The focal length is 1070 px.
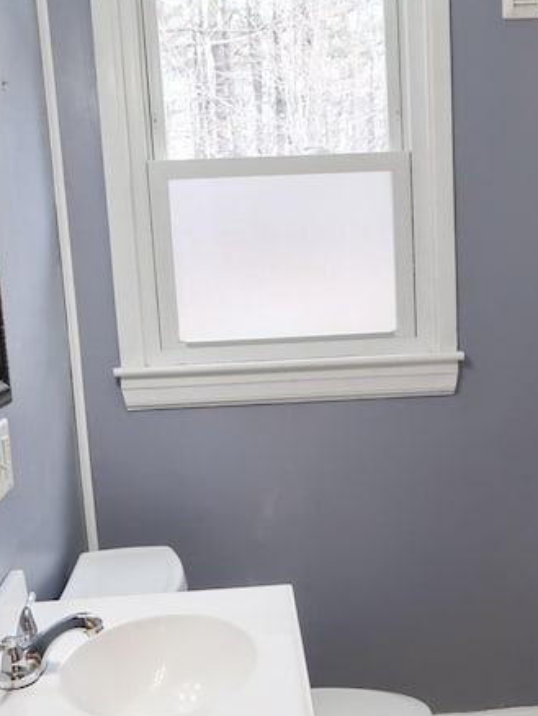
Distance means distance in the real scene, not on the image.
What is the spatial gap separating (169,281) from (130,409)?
1.04 ft

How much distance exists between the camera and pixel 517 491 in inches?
104

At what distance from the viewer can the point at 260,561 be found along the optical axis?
103 inches

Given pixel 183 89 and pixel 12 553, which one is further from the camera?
pixel 183 89

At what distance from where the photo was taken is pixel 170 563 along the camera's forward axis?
7.55 ft

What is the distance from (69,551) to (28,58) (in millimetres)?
1063

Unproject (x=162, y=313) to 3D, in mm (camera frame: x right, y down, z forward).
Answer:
(-251, -103, 2605)

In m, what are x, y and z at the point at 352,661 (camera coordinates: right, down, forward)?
(0.21, 0.77, 2.64)

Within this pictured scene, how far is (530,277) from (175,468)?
0.98 m

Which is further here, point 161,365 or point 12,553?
point 161,365

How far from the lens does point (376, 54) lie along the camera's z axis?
103 inches

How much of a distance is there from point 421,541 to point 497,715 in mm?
504

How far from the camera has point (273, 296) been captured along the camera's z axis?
8.63ft

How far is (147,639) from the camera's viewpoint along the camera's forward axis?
1.73 meters

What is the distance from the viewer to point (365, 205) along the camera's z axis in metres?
2.62

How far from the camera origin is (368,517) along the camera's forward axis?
8.61 ft

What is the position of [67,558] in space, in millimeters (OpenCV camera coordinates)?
(-445, 445, 2375)

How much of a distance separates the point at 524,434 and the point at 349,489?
0.46m

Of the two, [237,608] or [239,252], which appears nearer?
[237,608]

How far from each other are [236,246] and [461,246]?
54 cm

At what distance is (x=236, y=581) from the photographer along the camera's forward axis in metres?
2.62
